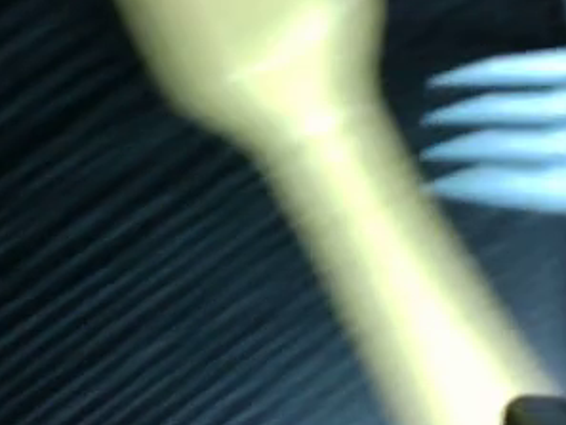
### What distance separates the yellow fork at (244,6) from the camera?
0.18 m

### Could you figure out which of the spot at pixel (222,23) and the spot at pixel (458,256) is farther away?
the spot at pixel (458,256)

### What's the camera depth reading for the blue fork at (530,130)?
0.21 m

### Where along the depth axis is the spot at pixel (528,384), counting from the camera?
0.22 m

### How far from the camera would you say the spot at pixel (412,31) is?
0.20 m

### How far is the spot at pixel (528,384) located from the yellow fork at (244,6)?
0.09 m

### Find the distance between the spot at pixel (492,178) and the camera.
0.21 m

